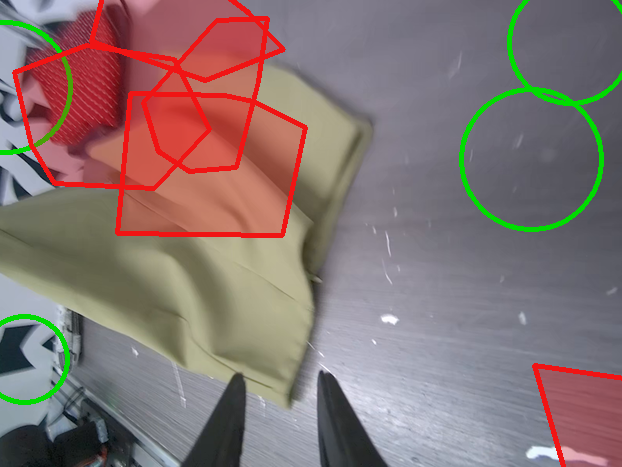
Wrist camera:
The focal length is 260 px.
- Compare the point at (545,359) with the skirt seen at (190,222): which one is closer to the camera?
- The point at (545,359)
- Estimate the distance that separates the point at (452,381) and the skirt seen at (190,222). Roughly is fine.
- About 30 centimeters
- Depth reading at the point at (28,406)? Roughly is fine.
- About 54 centimeters
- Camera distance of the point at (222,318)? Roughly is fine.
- About 28 centimeters
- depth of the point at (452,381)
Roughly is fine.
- About 20 centimeters
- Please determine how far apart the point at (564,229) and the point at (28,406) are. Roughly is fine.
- About 97 centimeters
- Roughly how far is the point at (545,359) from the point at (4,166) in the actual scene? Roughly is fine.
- About 92 centimeters
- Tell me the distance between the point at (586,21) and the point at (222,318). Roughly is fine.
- About 36 centimeters
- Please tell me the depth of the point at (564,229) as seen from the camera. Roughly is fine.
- About 18 centimeters
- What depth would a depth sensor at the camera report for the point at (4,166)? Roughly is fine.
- About 51 centimeters
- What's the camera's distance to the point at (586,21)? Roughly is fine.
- About 18 centimeters
